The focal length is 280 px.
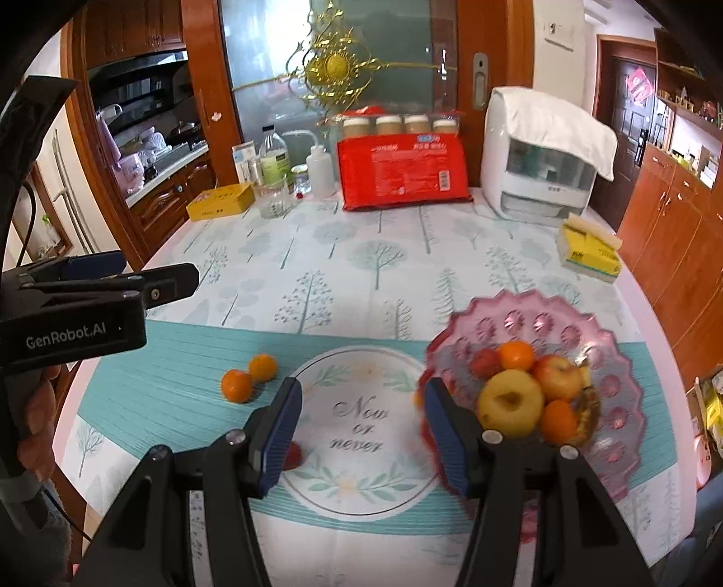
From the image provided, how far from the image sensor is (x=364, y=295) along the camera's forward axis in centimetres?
40.1

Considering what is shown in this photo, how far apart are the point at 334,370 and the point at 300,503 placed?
158mm

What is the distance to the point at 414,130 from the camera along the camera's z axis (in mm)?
486

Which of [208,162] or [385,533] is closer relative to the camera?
[385,533]

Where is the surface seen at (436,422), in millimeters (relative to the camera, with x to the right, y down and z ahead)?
(29, 43, 98)

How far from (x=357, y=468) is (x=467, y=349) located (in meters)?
0.169

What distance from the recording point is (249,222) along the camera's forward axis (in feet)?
1.903

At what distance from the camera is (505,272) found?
41.6cm

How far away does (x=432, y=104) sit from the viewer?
549 millimetres

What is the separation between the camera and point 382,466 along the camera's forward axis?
0.798 feet

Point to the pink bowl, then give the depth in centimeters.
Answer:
(565, 325), 27.7 centimeters

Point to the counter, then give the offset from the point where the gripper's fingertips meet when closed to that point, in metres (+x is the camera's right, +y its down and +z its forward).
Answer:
(362, 253), offset (-0.001, -0.135, 0.338)

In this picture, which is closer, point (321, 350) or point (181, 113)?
point (321, 350)

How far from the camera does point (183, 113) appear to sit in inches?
53.33

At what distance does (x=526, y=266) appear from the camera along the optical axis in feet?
1.397

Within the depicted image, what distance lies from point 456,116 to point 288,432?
0.667 meters

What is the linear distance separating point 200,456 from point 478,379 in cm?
27.7

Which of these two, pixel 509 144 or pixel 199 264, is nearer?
pixel 509 144

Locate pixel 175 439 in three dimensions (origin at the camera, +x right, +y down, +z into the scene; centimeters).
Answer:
(-23.3, 16.0, 25.8)

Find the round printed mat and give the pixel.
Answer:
[362,425]
